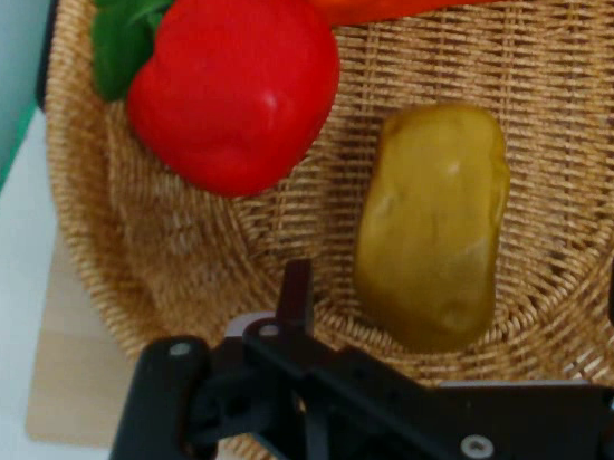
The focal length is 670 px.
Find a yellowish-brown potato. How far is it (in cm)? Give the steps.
Pixel: (435, 224)
Edges: (415, 352), (447, 104)
Span in the image = sqrt((447 - 415)^2 + (352 - 104)^2) = 250 px
Real span ≈ 9.2 cm
Depth = focal length * real span / span in the image = 670 * 9.2 / 250 = 24.7 cm
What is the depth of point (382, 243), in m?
0.235
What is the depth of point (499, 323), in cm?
27.7
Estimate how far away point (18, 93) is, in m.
0.322
